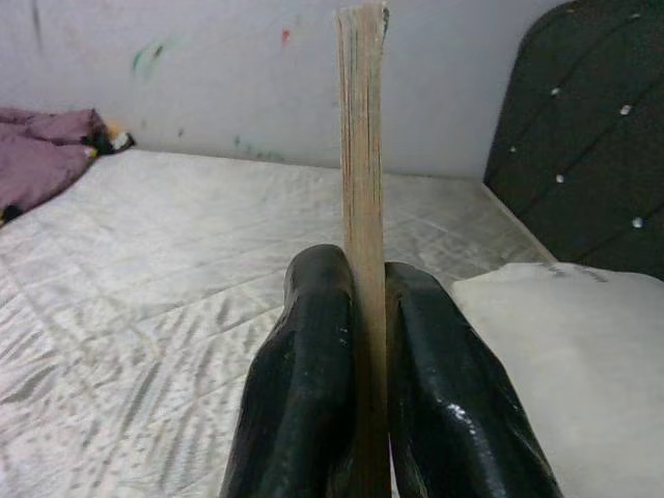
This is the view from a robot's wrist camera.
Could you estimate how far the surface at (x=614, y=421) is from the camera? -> 17.4 in
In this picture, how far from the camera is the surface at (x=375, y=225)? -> 3.5 in
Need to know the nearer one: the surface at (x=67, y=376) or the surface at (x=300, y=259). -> the surface at (x=300, y=259)
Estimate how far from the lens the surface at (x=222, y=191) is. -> 45.6 in
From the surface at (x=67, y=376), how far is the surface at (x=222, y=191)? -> 26.6 in
